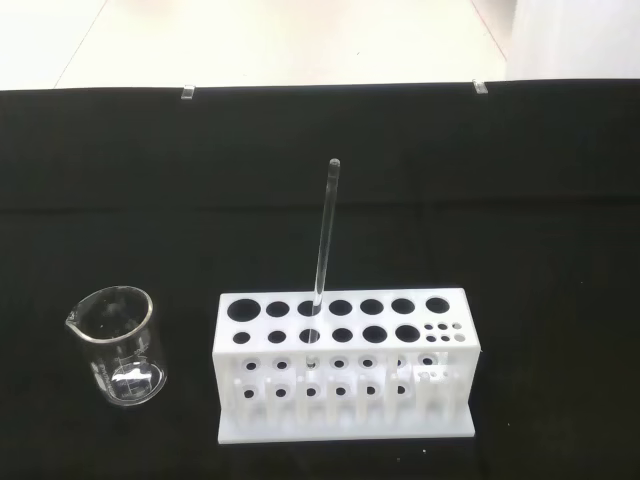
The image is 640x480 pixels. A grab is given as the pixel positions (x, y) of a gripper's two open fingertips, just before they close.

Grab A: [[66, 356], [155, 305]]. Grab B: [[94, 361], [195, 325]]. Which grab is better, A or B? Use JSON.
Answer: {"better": "A", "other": "finger_hits_object"}

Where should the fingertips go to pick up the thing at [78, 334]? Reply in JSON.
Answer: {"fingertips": [[64, 353], [166, 318]]}

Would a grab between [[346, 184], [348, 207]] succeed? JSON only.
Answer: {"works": true}

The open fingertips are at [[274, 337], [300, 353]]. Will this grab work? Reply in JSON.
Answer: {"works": false, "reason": "too_narrow"}

